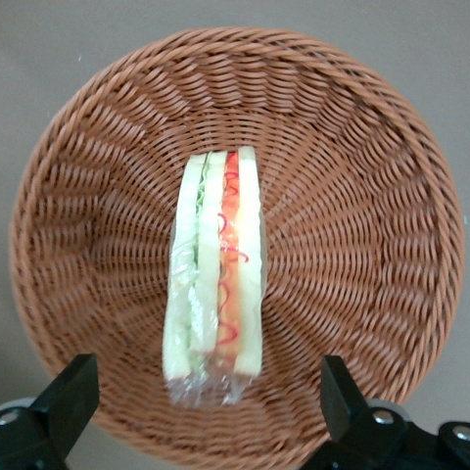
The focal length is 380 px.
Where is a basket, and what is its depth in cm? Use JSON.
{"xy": [365, 196], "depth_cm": 28.4}
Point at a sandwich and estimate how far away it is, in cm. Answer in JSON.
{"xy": [217, 264], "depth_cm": 20.4}
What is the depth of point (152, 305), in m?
0.293
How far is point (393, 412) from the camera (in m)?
0.105
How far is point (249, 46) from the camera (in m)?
0.230
